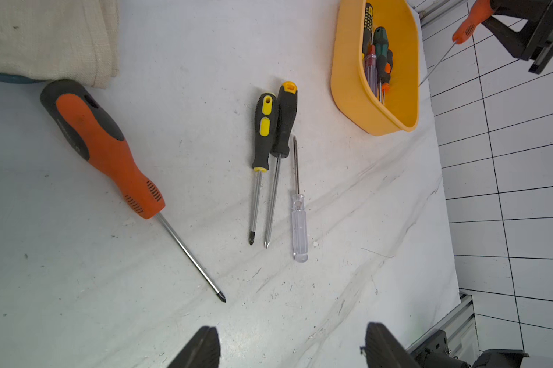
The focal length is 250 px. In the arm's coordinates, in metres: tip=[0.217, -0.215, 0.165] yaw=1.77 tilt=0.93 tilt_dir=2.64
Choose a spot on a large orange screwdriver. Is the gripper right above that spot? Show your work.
Large orange screwdriver: at (480, 13)
Where the gripper would land: (283, 333)
Gap right in the image ≈ 0.259 m
Gap up in the image ≈ 0.271 m
Image right, in the arm's axes = (cos(yaw), sin(yaw)) = (cos(1.77), sin(1.77)) = (-0.198, 0.980)
Image up, in the arm's axes = (-sin(yaw), cos(yaw)) = (-0.980, -0.198)
Move = gap right × image right + gap up × image up = 0.259 × (-0.198, 0.980) + 0.271 × (-0.980, -0.198) = (-0.317, 0.200) m
Target = tip + move = (0.217, -0.215) + (-0.317, 0.200) = (-0.100, -0.015) m
Length of the move = √((-0.317)² + 0.200²) = 0.375 m
Lined up (within 0.02 m)? 0.375 ≥ 0.02, so no
